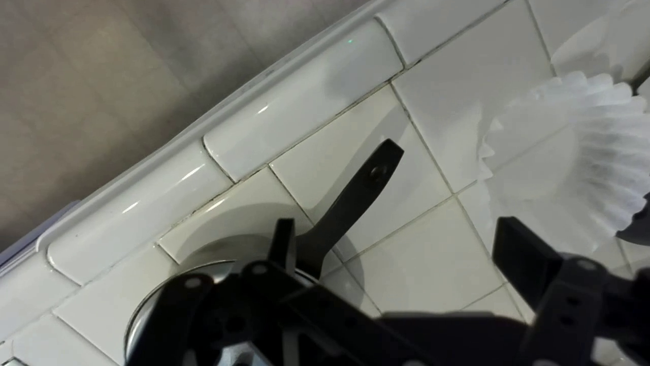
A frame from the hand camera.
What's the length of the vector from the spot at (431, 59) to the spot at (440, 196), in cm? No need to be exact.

Approx. 11 centimeters

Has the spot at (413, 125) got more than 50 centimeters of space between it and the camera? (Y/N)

N

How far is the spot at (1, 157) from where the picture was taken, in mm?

Approx. 1169 millimeters

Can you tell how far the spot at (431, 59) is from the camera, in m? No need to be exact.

Approx. 0.27 meters

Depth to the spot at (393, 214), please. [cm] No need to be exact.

Approx. 31 centimeters

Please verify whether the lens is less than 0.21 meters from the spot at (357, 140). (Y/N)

N

